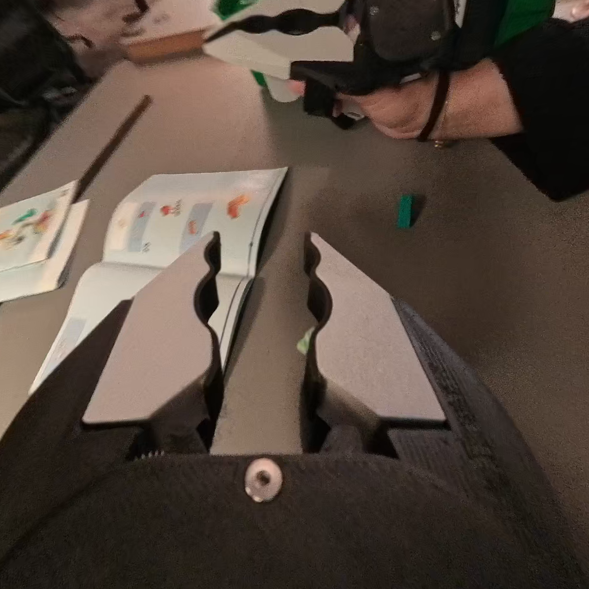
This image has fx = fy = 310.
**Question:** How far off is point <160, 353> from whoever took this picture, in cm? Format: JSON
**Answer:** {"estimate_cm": 7.5}

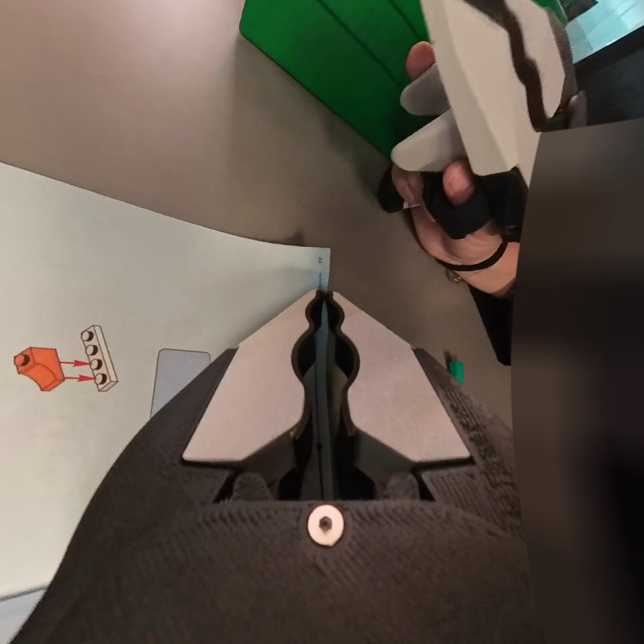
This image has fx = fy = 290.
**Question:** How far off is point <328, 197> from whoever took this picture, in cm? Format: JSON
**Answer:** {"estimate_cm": 19.9}

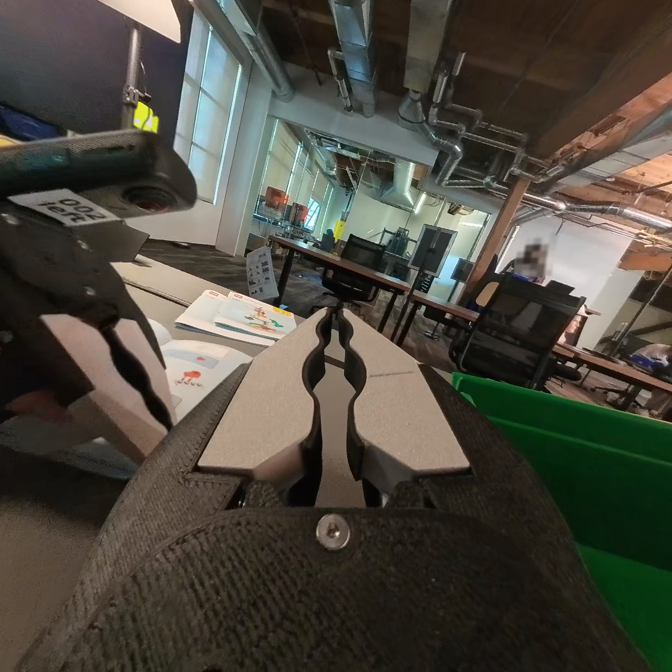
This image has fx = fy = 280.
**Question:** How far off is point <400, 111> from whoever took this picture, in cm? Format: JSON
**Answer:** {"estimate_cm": 402.0}

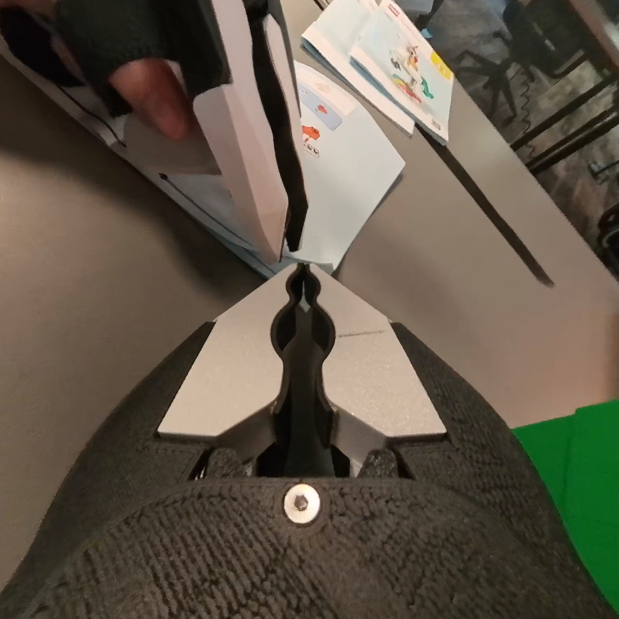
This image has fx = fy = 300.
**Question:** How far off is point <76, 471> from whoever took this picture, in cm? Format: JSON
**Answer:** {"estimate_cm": 6.0}

